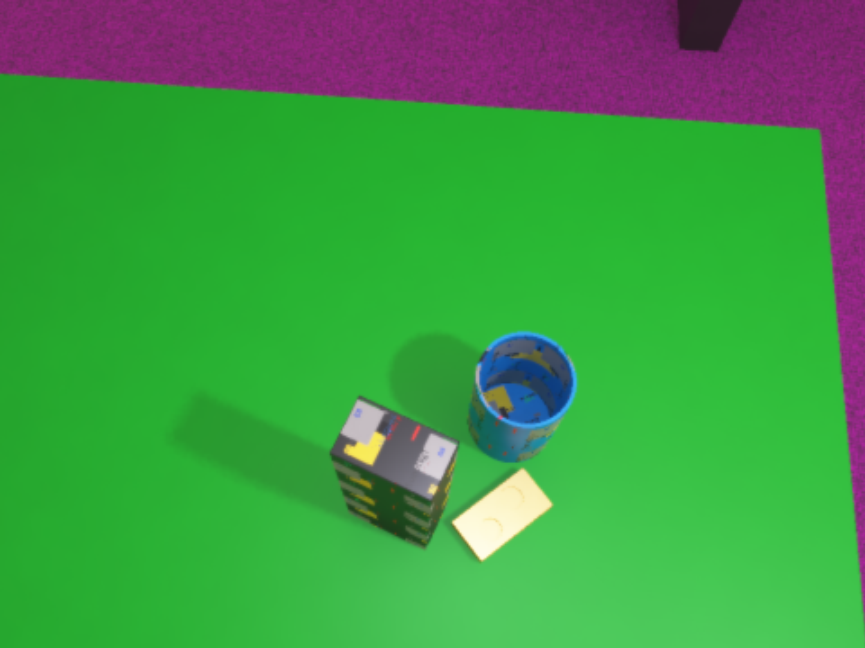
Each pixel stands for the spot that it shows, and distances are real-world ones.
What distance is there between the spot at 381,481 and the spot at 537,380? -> 0.296 metres.
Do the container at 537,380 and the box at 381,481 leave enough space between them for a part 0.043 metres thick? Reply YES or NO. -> YES.
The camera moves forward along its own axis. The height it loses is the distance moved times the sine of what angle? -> 68°.
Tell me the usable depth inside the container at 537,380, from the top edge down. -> 0.139 metres.
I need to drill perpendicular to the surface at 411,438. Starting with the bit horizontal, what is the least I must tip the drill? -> 90°.
